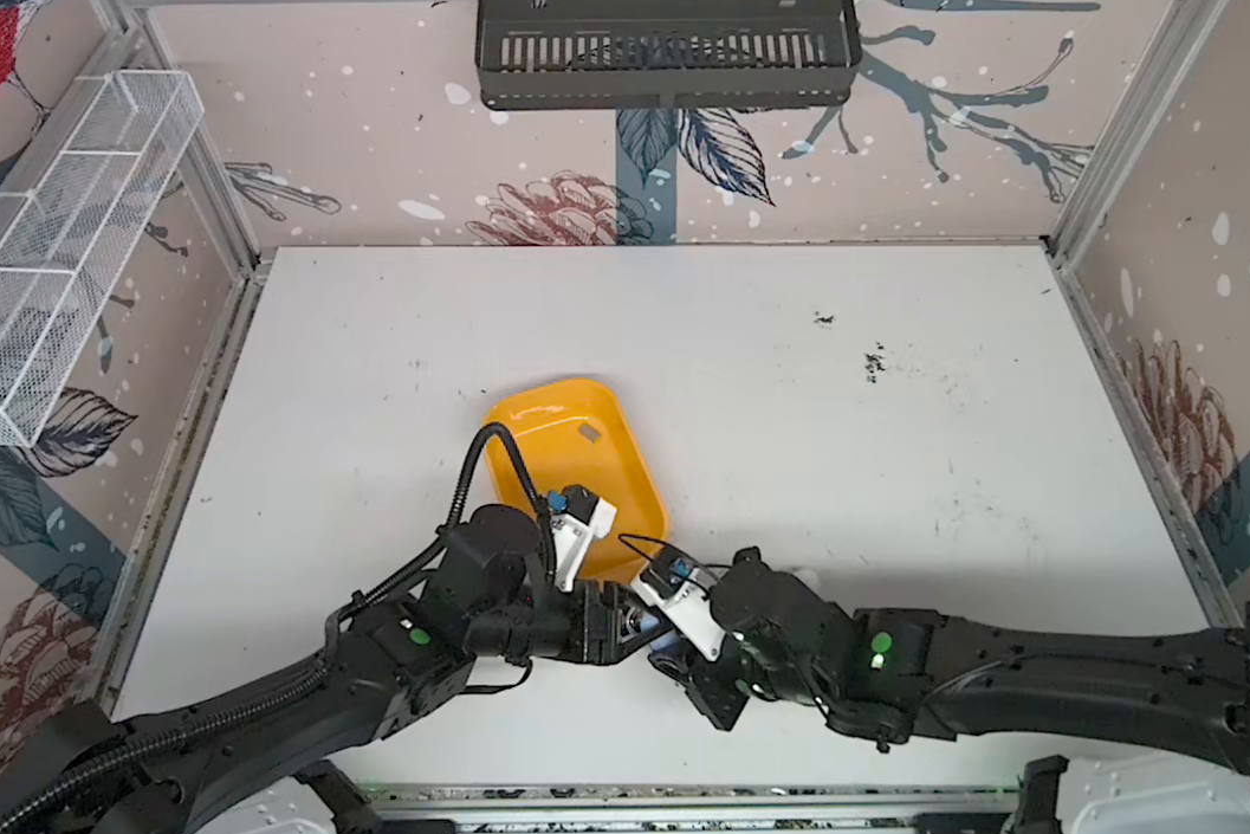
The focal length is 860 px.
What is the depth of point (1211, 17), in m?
0.964
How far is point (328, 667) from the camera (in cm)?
56.8
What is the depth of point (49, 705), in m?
0.858
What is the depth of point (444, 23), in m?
1.020
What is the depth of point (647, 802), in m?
0.804
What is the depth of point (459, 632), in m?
0.648
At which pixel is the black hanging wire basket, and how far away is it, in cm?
(664, 45), 105.8 cm
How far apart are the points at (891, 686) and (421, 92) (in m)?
0.849
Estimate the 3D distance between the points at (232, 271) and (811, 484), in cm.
87.5
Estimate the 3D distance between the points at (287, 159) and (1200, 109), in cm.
113.9
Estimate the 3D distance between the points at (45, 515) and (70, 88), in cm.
43.9
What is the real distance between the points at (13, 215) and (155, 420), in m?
0.405
